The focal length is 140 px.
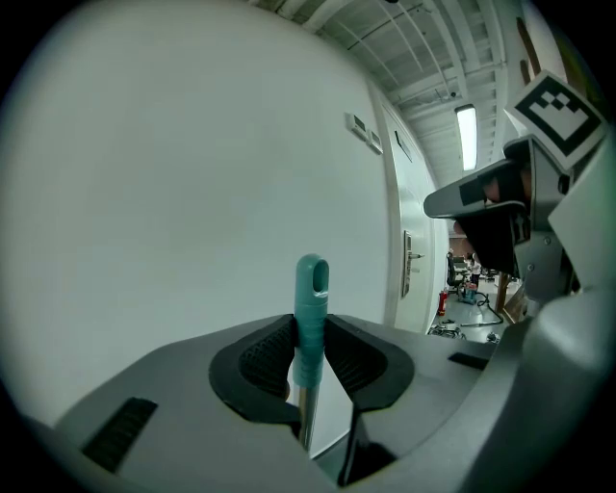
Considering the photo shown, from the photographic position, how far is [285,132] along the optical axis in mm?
255

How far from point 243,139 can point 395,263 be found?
0.632 metres

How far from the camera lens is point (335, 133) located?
0.357 m

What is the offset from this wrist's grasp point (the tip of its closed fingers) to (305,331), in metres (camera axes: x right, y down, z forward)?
(-0.011, 0.005, -0.018)

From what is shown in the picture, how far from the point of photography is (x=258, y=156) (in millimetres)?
222

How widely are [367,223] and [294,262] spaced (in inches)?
11.18

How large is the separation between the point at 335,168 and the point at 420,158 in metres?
1.640

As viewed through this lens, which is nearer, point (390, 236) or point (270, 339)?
point (270, 339)

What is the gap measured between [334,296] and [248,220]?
0.252 meters

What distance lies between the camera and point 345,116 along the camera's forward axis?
0.397 m

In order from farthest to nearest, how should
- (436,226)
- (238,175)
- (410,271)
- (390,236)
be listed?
1. (436,226)
2. (410,271)
3. (390,236)
4. (238,175)

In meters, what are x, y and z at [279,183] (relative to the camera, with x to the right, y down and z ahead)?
(-0.056, -0.117, 0.249)

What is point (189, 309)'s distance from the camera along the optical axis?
15.7cm

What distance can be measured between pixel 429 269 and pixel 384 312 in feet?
3.665

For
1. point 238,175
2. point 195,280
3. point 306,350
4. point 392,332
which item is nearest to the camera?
point 392,332

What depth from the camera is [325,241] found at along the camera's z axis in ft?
1.046

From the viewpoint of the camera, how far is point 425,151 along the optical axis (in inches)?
70.52

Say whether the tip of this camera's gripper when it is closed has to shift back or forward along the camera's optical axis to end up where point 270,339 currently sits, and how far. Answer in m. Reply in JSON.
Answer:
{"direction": "back", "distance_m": 0.041}

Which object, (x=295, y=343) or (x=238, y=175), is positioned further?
(x=238, y=175)

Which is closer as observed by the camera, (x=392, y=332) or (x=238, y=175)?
(x=392, y=332)

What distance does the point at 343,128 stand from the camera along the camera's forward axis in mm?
383

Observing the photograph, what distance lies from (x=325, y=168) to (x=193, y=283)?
0.351m

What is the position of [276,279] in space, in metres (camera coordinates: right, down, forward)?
(-0.058, 0.056, 0.245)

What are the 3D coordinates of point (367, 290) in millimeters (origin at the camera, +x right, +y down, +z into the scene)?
(178, 135, 428)

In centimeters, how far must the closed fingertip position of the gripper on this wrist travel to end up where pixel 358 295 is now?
32.9

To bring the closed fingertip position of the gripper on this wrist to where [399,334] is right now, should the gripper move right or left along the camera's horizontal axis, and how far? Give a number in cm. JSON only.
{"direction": "right", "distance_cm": 3.9}

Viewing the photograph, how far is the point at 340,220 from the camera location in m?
0.351
